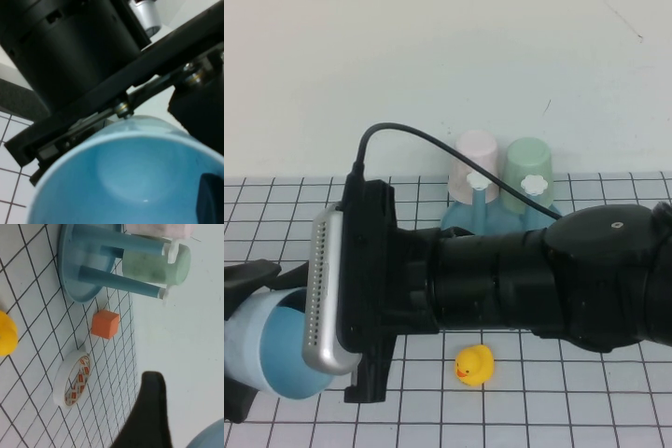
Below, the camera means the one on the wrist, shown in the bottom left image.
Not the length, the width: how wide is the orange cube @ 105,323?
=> About 5.0 cm.
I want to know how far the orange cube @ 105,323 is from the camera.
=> Somewhere near 62.0 cm.
